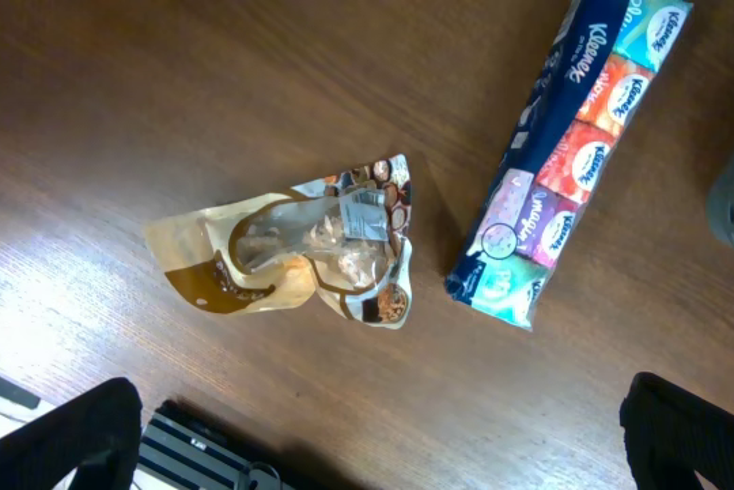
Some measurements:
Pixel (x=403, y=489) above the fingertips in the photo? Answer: no
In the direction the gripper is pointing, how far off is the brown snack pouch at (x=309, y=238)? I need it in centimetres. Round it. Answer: about 25 cm
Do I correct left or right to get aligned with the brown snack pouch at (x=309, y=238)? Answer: left
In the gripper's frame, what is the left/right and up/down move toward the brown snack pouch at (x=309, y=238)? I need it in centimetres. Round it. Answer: left by 8 cm, down by 8 cm
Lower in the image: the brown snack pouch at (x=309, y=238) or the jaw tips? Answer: the jaw tips
